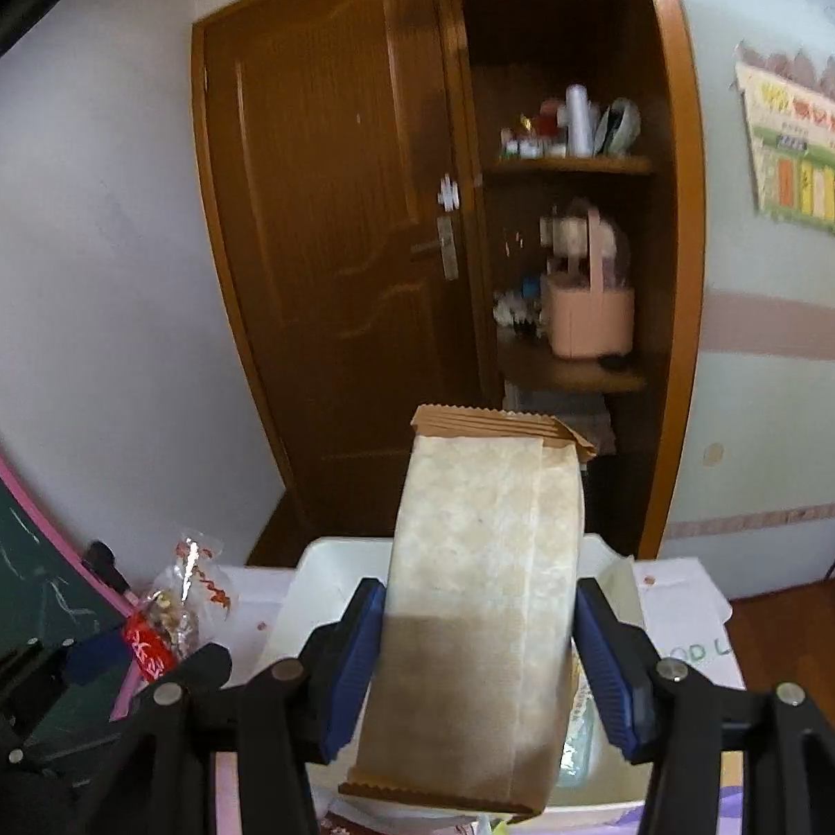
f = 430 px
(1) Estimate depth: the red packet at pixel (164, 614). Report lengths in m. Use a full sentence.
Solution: The red packet at pixel (164, 614) has a depth from the camera of 0.128 meters.
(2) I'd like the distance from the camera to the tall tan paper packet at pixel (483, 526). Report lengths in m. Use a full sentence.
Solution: In this image, the depth of the tall tan paper packet at pixel (483, 526) is roughly 0.120 meters.
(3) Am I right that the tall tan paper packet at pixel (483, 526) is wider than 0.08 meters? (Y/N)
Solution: N
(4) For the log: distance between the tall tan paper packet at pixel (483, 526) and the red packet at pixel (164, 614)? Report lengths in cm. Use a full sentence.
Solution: The 3D distance between the tall tan paper packet at pixel (483, 526) and the red packet at pixel (164, 614) comes to 13.3 centimeters.
